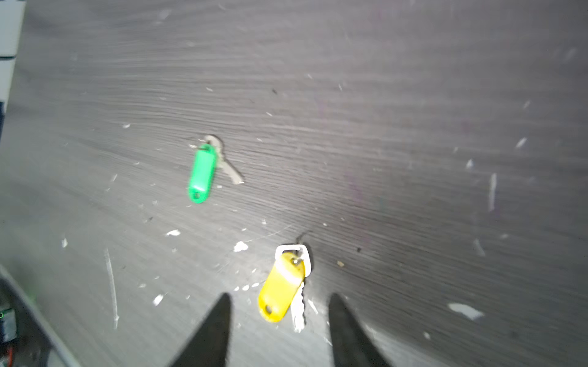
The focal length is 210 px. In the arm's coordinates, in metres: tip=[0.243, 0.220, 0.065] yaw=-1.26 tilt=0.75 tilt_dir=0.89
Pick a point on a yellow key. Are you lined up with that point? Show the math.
Yellow key: at (284, 280)
Where the gripper would land, going straight down: (310, 276)
Offset right in the picture: about -0.017 m
Offset up in the picture: about -0.004 m
Picture right, in the arm's axes = (cos(yaw), sin(yaw)) = (cos(-1.26), sin(-1.26)) = (0.306, -0.952)
Picture up, in the arm's axes = (-sin(yaw), cos(yaw)) = (0.952, 0.306)
Move = offset right * picture right + offset up * picture up = -0.017 * (0.306, -0.952) + (-0.004) * (0.952, 0.306) = (-0.009, 0.015) m
Goal = tip + move = (0.243, 0.220) + (-0.009, 0.015) = (0.234, 0.235) m
Distance to move = sqrt((-0.009)^2 + 0.015^2) = 0.017 m
Lined up (within 0.02 m)? 0.017 < 0.02, so yes
